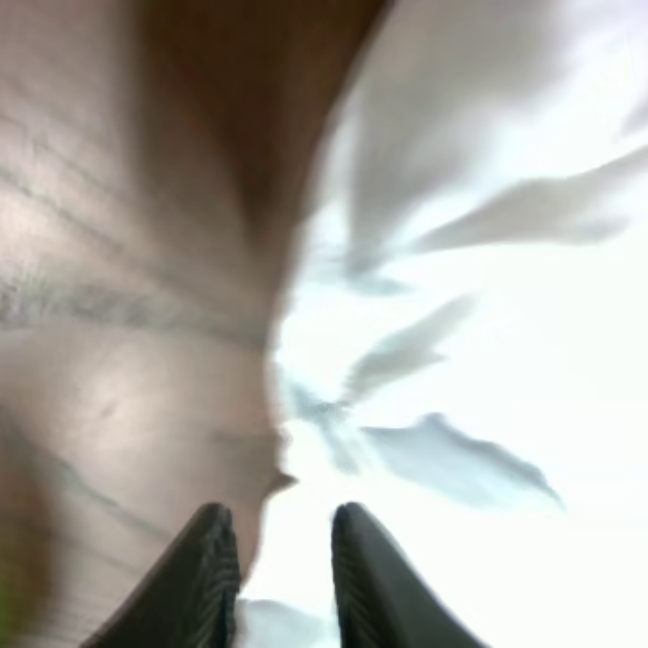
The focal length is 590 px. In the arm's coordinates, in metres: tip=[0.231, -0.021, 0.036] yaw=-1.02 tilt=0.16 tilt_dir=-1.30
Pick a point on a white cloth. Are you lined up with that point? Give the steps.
White cloth: at (576, 254)
Going straight down, the gripper lands at: (246, 361)
Offset right in the image ≈ 0.076 m
Offset up in the image ≈ 0.025 m
Image right, in the arm's axes = (cos(yaw), sin(yaw)) = (cos(-1.02), sin(-1.02)) = (0.523, -0.852)
Image up, in the arm's axes = (-sin(yaw), cos(yaw)) = (0.852, 0.523)
Move = offset right × image right + offset up × image up = 0.076 × (0.523, -0.852) + 0.025 × (0.852, 0.523) = (0.061, -0.052) m
New position = tip + move = (0.231, -0.021) + (0.061, -0.052) = (0.292, -0.073) m
Distance to move = √(0.061² + (-0.052)²) = 0.080 m
Lined up (within 0.02 m)? 0.080 ≥ 0.02, so no
